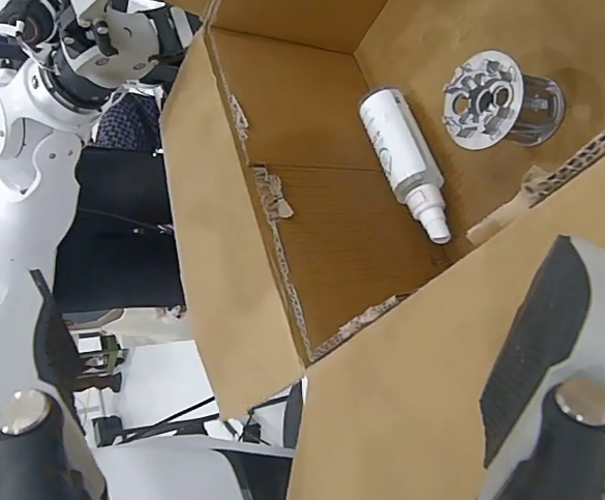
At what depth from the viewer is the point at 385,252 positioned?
330 millimetres

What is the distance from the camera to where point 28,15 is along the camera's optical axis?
1.319 feet

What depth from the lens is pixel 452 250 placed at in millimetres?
349

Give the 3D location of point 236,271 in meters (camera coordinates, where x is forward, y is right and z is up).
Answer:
(0.313, -0.043, -0.018)

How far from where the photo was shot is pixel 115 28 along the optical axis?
0.401 meters

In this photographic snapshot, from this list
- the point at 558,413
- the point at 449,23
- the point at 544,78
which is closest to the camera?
the point at 558,413

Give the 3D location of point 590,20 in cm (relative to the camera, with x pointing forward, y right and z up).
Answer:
(27.1, 16.4, 12.8)

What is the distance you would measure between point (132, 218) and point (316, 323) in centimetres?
88.9

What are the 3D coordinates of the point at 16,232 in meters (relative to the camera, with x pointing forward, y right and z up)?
(0.552, -0.319, 0.013)

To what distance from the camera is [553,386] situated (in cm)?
7.6

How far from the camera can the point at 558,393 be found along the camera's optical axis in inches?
2.89

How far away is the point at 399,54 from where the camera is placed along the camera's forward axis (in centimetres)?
39.2

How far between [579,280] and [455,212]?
0.877 feet

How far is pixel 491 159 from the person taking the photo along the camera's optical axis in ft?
1.060

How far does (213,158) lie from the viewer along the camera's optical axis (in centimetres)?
34.1

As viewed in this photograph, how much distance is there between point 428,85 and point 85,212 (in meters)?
0.864

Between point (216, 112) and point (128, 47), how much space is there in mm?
134

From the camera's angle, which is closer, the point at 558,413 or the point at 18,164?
the point at 558,413

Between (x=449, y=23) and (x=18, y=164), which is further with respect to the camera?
(x=18, y=164)

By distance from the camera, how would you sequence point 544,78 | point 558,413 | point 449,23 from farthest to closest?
point 449,23, point 544,78, point 558,413

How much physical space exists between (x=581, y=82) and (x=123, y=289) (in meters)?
0.954

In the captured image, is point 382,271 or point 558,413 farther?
point 382,271

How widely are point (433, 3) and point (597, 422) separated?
1.184 feet
